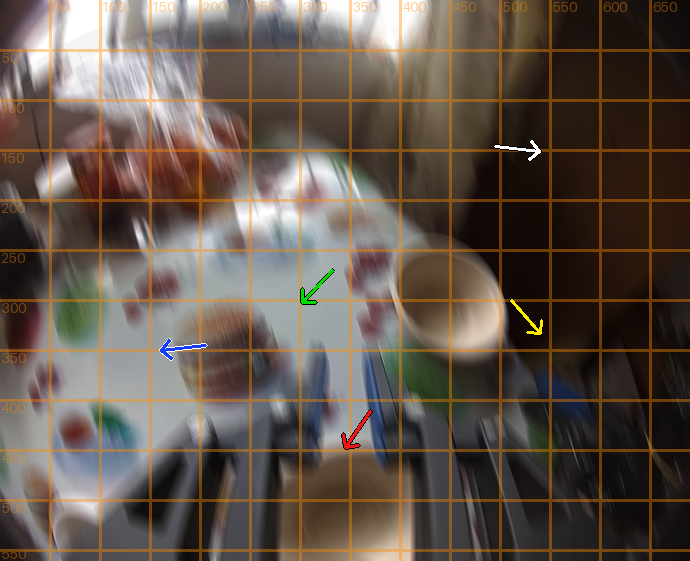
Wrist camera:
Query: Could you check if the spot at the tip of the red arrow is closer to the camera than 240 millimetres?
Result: Yes.
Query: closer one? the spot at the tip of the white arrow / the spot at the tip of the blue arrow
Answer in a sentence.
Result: I'd say the spot at the tip of the blue arrow.
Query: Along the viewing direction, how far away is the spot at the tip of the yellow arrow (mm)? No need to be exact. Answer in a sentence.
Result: The spot at the tip of the yellow arrow sits about 761 millimetres away.
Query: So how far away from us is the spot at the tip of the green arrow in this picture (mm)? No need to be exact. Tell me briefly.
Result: About 261 millimetres from the camera.
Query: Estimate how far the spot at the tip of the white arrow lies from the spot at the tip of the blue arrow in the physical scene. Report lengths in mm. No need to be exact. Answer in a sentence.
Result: That's roughly 1009 millimetres.
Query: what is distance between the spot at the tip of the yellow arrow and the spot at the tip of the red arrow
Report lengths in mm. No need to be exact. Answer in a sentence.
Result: They're about 940 millimetres apart.
